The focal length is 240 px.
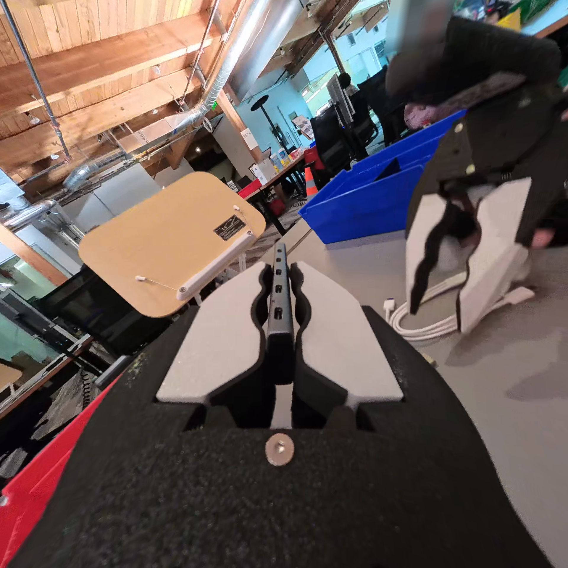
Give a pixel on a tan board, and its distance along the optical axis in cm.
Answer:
[172,239], 50.4 cm

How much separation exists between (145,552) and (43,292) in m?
6.48

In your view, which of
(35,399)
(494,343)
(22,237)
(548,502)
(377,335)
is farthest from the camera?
(22,237)

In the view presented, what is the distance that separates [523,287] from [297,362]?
25.8 centimetres

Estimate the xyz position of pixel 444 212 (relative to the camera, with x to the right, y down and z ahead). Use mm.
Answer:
(127, -56, 188)

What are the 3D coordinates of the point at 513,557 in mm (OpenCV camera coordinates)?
(38, 45, 39)

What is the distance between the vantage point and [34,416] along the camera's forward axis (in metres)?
2.17

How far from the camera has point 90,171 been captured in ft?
14.44

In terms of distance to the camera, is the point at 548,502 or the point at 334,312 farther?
the point at 548,502

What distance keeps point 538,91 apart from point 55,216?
259.69 inches

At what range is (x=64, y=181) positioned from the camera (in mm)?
4481

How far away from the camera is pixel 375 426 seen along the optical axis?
0.06m

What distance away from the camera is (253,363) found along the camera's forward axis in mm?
71

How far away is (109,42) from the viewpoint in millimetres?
3313

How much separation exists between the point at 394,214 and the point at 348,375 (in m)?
0.41

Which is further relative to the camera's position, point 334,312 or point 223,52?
point 223,52

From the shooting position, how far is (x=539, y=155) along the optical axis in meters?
0.14

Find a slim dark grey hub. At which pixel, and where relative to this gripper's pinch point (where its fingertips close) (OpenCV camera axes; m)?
[279,295], offset (0.000, 0.015, -0.045)

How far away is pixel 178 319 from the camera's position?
0.09 metres
